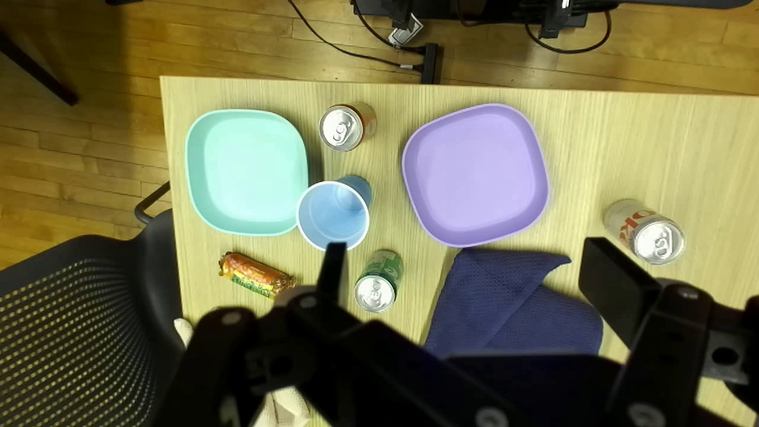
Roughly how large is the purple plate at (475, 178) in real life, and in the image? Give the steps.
True size ≈ 18.4 cm
Edges: (409, 197), (542, 154)
Apparent size = sqrt((542 - 409)^2 + (197 - 154)^2) = 140 px
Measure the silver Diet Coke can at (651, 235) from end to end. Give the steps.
True size ≈ 10.5 cm
Edges: (606, 211), (681, 252)
Apparent size = sqrt((681 - 606)^2 + (252 - 211)^2) = 85 px
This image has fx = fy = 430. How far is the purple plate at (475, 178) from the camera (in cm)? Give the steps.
Depth = focal length * true size / apparent size = 430 * 18.4 / 140 = 56.5 cm
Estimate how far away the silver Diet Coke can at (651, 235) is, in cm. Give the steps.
Depth = focal length * true size / apparent size = 430 * 10.5 / 85 = 53.1 cm
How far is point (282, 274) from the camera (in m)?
0.69
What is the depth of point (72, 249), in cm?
86.0
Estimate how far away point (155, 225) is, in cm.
102.4
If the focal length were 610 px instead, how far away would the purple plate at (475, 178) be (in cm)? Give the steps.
Depth = focal length * true size / apparent size = 610 * 18.4 / 140 = 80.2 cm
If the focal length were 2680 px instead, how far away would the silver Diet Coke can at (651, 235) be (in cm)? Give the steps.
Depth = focal length * true size / apparent size = 2680 * 10.5 / 85 = 331.1 cm
